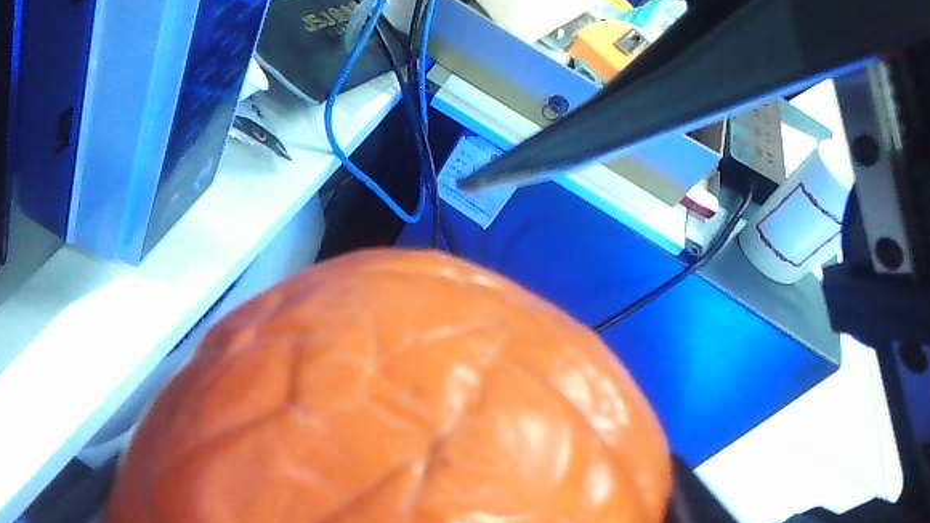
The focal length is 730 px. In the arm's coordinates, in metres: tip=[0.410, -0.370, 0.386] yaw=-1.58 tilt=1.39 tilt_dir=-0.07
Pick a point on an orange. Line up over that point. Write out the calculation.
Orange: pixel (408, 414)
Spot straight below the gripper: (396, 465)
Offset right in the picture ≈ -0.005 m
Offset up in the picture ≈ -0.005 m (measured in the arm's xy plane; from this camera angle, the point appears above the landing spot)
Picture right, in the arm's axes = (cos(yaw), sin(yaw)) = (cos(-1.58), sin(-1.58)) = (-0.009, -1.000)
Picture up, in the arm's axes = (-sin(yaw), cos(yaw)) = (1.000, -0.009)
Move = offset right × picture right + offset up × picture up = -0.005 × (-0.009, -1.000) + (-0.005) × (1.000, -0.009) = (-0.005, 0.005) m
Goal = tip + move = (0.410, -0.370) + (-0.005, 0.005) = (0.405, -0.365) m
Length of the move = √((-0.005)² + 0.005²) = 0.007 m
Lined up already (within 0.02 m)? 0.007 < 0.02, so yes
